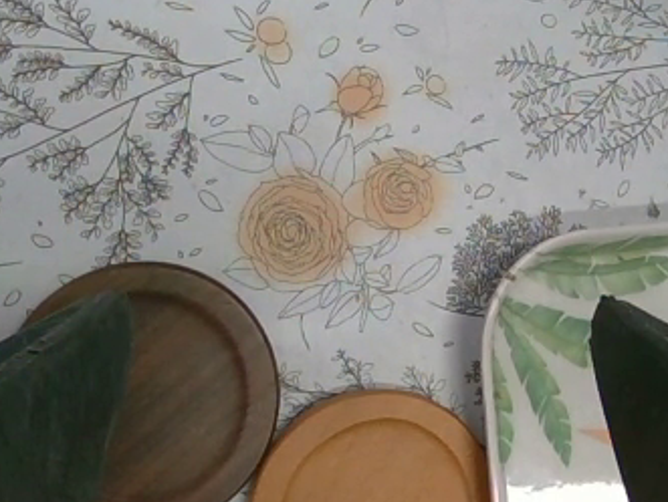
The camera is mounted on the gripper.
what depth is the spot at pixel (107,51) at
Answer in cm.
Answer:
27.2cm
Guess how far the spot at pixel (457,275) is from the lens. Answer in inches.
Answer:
11.5in
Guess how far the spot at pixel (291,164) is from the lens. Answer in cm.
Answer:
28.3cm
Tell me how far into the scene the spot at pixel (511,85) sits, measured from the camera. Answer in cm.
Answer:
30.0cm
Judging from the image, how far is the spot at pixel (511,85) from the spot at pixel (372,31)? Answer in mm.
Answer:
58mm
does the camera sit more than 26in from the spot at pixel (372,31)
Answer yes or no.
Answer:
No
